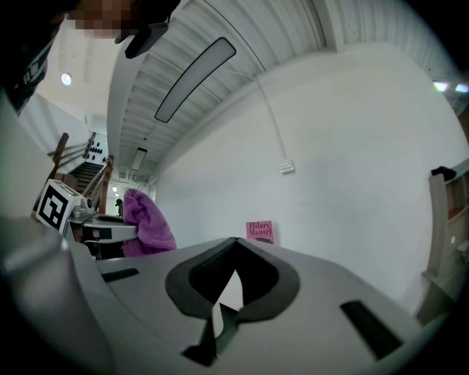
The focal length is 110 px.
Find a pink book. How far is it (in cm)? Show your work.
Location: (259, 231)
Opposite edges: (246, 232), (272, 232)
Size in the image = 272 - 246 = 26 px
True size: about 15.6 cm
Depth = focal length * true size / size in the image = 110 * 15.6 / 26 = 66.0 cm
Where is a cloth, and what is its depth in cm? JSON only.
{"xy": [155, 239], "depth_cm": 17.6}
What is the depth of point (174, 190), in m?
1.753
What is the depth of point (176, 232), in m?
1.544
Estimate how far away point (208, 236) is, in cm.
107.5
